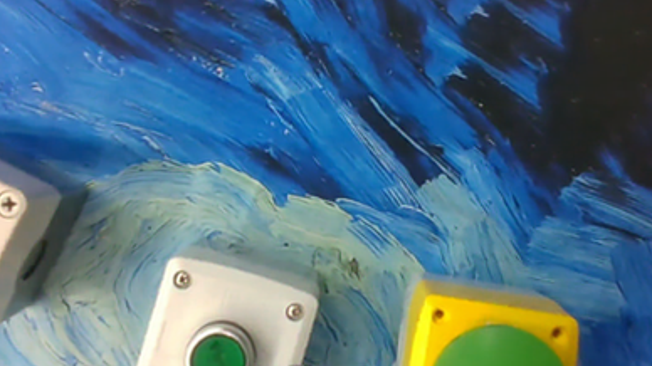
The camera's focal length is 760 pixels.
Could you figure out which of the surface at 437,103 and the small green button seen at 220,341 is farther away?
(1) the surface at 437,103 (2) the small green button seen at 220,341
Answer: (1) the surface at 437,103
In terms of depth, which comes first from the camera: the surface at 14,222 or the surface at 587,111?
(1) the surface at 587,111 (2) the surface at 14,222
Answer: (2) the surface at 14,222
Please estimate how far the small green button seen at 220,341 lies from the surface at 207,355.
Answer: 8 millimeters
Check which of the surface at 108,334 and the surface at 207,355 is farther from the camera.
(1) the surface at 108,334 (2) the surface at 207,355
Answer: (1) the surface at 108,334
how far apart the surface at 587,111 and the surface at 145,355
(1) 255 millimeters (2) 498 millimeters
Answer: (1) 255 millimeters
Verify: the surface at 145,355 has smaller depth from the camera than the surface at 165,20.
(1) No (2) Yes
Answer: (2) Yes
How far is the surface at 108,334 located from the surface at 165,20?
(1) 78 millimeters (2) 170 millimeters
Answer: (2) 170 millimeters
